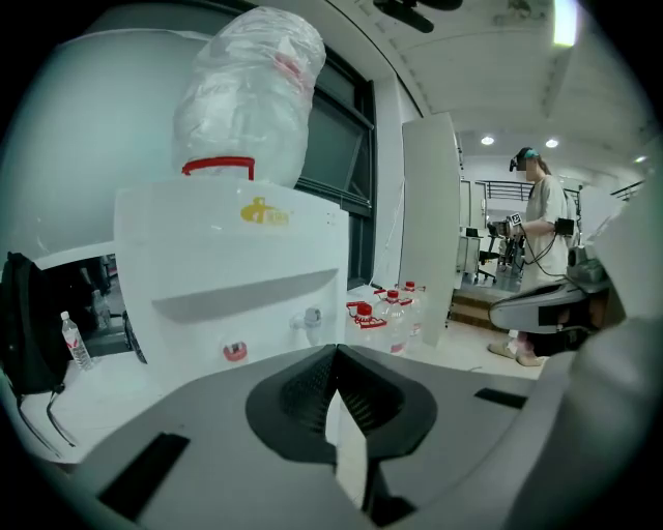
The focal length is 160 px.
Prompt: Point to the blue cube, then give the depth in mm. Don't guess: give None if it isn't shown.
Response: None

Prompt: What's the straight distance from point (427, 269) over to point (449, 339)? Roughly is fine. Tell me briefly.
Response: That's roughly 704 mm.

Prompt: How far back from the lens is point (472, 306)? Roughly is fine. Tell me briefly.
Response: Its depth is about 1491 mm.

Prompt: Locate the dispenser and estimate the distance from the camera (mm). Don't guess: give None if it isn't shown.
Response: (239, 270), 138 mm

